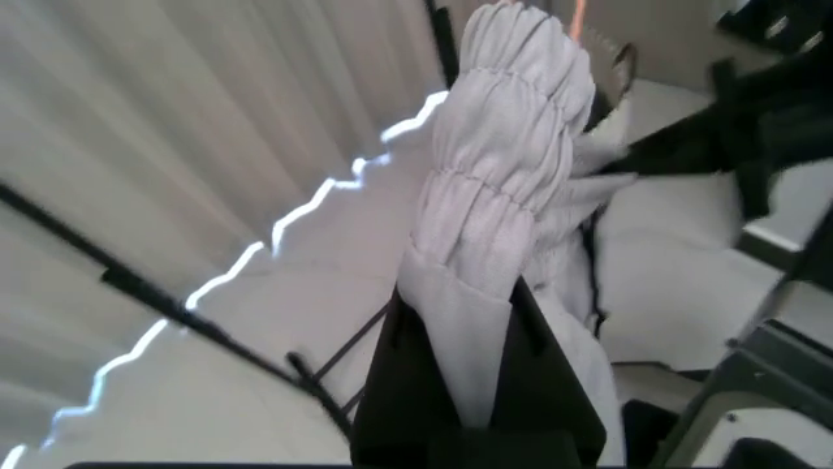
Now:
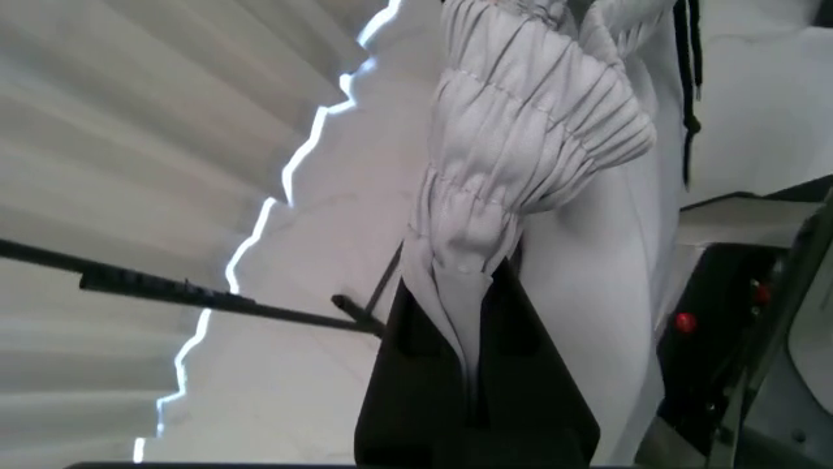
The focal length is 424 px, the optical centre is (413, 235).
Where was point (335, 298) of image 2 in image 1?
[290, 355]
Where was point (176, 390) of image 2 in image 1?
[85, 404]
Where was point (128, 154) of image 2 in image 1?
[150, 166]
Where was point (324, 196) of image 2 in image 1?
[308, 257]
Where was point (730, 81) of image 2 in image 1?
[670, 270]
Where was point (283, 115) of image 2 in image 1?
[295, 175]
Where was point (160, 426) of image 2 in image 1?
[50, 439]
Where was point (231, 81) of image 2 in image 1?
[264, 135]
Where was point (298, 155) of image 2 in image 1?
[295, 213]
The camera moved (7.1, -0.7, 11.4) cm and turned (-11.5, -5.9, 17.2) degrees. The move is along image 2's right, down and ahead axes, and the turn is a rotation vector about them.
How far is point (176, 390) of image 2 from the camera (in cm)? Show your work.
In image 1: (85, 404)
Lens distortion: small
Without the rotation = (85, 404) rotated by (11.5, 5.9, -17.2) degrees = (212, 376)
Shift in x = 212 - 176 = 36 px
Pixels from centre = 212 - 413 = -201 px
Depth = (focal length * move right - pixels from centre * move ahead) / shift = (424 * 7.1 - (-201) * 11.4) / 36 = (3010.4 - (-2291.4)) / 36 = 5301.8 / 36 = 147.3 cm
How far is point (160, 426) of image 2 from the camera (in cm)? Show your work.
In image 1: (50, 439)
Lens distortion: small
Without the rotation = (50, 439) rotated by (11.5, 5.9, -17.2) degrees = (197, 409)
Shift in x = 197 - 160 = 37 px
Pixels from centre = 197 - 413 = -216 px
Depth = (focal length * move right - pixels from centre * move ahead) / shift = (424 * 7.1 - (-216) * 11.4) / 37 = (3010.4 - (-2462.4)) / 37 = 5472.8 / 37 = 147.9 cm
